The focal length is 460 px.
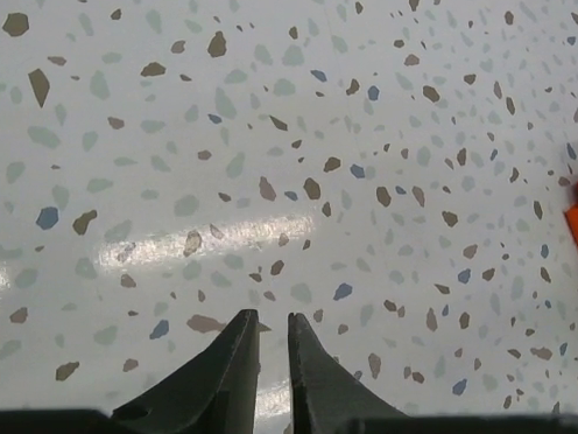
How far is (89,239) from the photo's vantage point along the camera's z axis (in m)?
0.305

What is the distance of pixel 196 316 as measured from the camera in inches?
12.68

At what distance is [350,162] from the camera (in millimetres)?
403

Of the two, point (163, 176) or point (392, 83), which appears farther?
point (392, 83)

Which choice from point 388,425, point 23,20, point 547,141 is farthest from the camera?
point 547,141

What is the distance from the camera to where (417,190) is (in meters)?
0.427

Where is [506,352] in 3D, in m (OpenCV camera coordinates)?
(0.212, 0.132, 0.429)

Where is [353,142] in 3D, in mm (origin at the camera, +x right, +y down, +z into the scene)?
(58, -65, 409)

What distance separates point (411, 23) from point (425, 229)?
21.3cm

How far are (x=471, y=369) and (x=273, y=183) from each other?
0.822 ft

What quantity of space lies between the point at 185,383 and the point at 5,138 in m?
0.282

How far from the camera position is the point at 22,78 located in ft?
1.021

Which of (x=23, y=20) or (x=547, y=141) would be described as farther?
(x=547, y=141)

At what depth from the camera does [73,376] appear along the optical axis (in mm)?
284

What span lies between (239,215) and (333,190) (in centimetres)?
8.8

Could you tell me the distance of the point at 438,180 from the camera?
440 millimetres

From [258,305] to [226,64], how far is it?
0.194 meters

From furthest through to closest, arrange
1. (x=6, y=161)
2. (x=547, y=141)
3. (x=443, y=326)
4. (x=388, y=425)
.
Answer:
1. (x=547, y=141)
2. (x=443, y=326)
3. (x=6, y=161)
4. (x=388, y=425)

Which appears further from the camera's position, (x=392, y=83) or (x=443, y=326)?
(x=392, y=83)

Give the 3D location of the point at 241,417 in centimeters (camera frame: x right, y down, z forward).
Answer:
(-1.1, 4.5, 9.9)

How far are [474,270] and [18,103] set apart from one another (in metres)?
0.403

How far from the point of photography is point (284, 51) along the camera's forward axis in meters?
0.400

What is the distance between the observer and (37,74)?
1.035 feet
